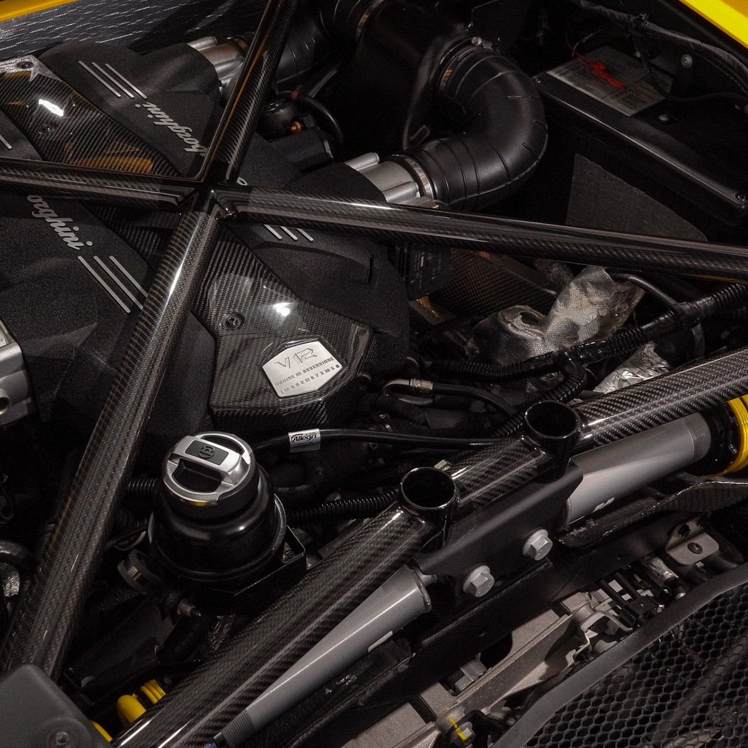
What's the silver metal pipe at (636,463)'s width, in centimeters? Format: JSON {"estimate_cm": 4.6}
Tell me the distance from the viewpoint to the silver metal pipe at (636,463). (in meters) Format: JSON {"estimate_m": 1.322}
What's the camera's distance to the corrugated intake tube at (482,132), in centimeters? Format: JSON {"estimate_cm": 158.7}
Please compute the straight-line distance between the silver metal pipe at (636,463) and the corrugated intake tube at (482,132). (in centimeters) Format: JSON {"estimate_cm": 44.4}
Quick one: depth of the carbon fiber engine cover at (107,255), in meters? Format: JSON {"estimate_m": 1.421}
